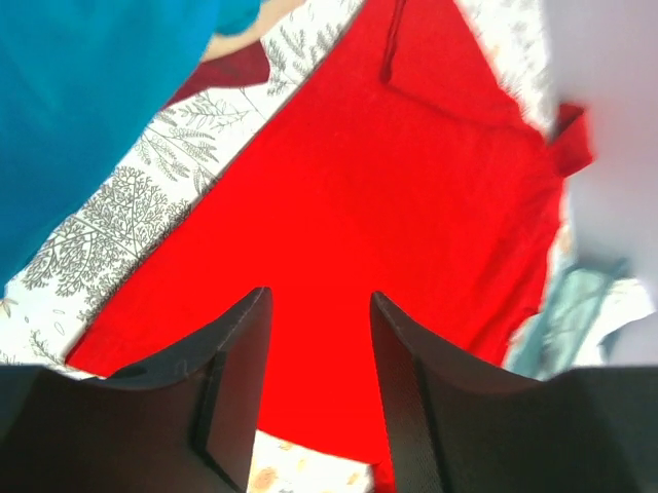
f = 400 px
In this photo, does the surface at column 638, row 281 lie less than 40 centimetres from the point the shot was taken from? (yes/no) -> No.
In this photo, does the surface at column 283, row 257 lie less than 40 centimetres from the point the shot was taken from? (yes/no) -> Yes.
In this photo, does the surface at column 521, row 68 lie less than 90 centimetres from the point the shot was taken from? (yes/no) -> Yes.
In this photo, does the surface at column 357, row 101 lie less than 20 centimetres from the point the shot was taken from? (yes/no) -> No.
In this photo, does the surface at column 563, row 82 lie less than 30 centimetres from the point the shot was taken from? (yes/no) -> No.
